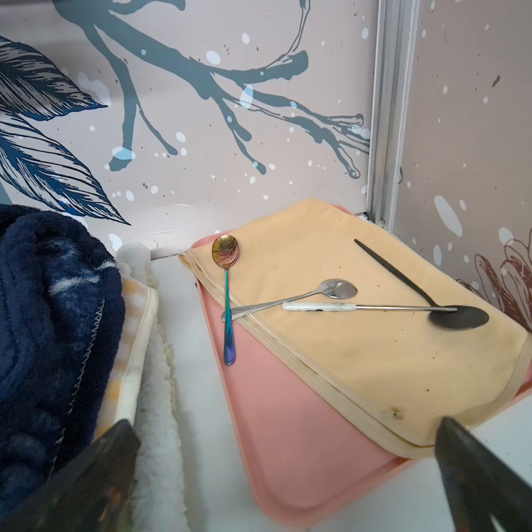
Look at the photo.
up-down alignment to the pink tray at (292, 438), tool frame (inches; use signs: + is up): -5
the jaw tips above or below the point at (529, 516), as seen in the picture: above
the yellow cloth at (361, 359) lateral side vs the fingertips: right
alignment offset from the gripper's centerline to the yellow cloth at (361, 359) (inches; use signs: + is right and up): (3, -5)
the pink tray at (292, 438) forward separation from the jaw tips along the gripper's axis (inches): 4
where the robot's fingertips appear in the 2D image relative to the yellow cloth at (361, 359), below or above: below
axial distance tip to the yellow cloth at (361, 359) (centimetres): 15
